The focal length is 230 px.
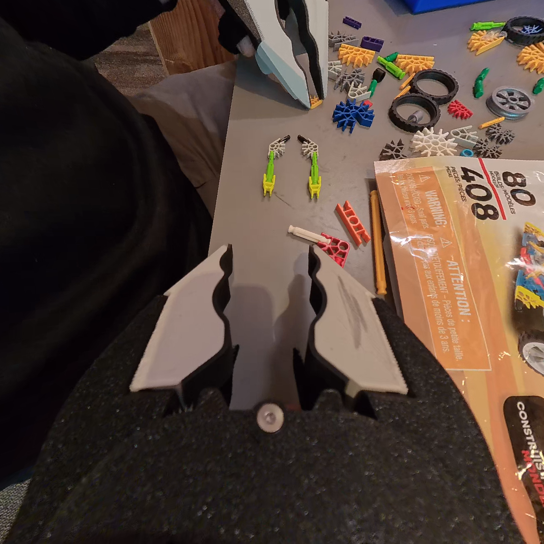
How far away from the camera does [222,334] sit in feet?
0.250

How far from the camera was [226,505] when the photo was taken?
0.040 metres

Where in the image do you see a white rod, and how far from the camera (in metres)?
[304, 234], 0.174 metres

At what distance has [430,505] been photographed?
0.040 metres

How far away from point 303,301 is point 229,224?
0.084m

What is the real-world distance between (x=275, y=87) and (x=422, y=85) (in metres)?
0.151

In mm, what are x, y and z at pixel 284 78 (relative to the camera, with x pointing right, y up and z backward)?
(12, 173, -204)

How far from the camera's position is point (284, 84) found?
8.24 inches

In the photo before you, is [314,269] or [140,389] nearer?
[140,389]

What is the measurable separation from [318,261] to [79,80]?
0.223 meters

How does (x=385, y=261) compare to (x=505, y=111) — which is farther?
(x=505, y=111)

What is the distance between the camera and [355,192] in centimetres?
19.2

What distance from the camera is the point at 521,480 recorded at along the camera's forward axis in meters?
0.114

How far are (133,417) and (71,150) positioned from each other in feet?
0.556

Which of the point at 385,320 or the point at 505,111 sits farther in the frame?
the point at 505,111

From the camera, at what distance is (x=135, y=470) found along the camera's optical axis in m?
0.043

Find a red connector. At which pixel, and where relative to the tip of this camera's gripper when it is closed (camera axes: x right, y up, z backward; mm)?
(337, 248), offset (48, 2, -17)

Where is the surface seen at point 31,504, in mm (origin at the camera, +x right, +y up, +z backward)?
(-45, -44, -43)

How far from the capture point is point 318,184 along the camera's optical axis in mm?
189
